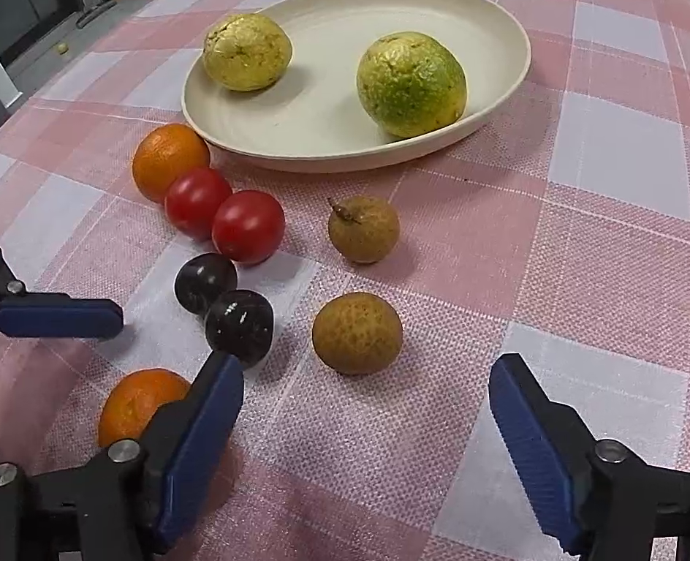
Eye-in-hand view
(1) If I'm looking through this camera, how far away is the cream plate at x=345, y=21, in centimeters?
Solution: 27.6 cm
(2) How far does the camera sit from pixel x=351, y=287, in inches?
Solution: 6.7 in
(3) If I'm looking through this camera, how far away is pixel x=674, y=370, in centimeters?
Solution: 12.7 cm
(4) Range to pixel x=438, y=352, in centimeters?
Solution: 15.0 cm
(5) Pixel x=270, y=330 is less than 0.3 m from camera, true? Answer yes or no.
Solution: yes
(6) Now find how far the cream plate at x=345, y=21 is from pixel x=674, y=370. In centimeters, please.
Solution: 28.7 cm
